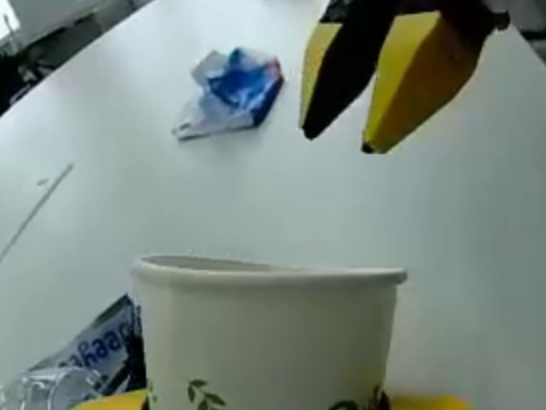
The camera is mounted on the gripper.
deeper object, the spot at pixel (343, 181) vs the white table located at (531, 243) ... spot at pixel (343, 181)
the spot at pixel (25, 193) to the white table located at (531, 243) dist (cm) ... 56
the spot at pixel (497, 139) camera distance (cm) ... 30
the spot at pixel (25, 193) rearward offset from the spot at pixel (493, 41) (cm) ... 7
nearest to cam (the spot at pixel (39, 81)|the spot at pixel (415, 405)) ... spot at pixel (415, 405)
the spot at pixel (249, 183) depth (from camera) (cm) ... 35
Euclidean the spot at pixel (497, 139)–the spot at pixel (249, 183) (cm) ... 21
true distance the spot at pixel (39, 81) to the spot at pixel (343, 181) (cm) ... 286
